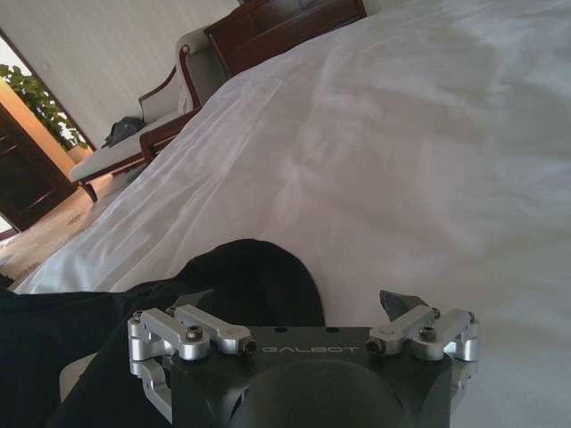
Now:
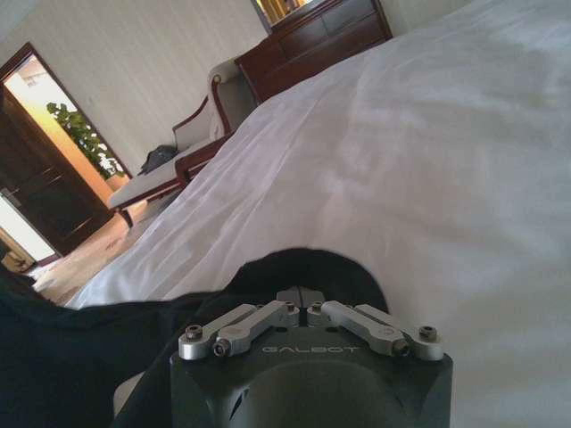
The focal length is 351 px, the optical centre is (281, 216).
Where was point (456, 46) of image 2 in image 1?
[419, 34]
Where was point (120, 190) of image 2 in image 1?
[83, 162]
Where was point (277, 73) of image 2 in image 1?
[248, 46]
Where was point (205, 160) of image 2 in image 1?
[172, 135]
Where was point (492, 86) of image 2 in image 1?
[444, 79]
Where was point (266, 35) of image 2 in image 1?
[238, 4]
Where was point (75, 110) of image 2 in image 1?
[30, 74]
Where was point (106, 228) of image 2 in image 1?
[69, 202]
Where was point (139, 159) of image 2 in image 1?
[103, 130]
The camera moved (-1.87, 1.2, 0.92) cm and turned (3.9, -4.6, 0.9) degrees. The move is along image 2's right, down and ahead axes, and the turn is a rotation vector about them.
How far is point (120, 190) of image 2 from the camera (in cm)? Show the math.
Match in image 1: (83, 162)
Lens distortion: small
With the camera's turn undone = (83, 162) rotated by (-3.9, 4.6, -0.9) degrees = (119, 191)
Shift in x = 119 − 120 = -1 px, too small to triangulate
Estimated depth ≈ 361.8 cm
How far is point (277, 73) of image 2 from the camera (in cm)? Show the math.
Match in image 1: (248, 46)
Lens distortion: small
With the camera's turn undone = (248, 46) rotated by (-3.9, 4.6, -0.9) degrees = (274, 76)
Shift in x = 274 − 277 = -3 px, too small to triangulate
Estimated depth ≈ 280.7 cm
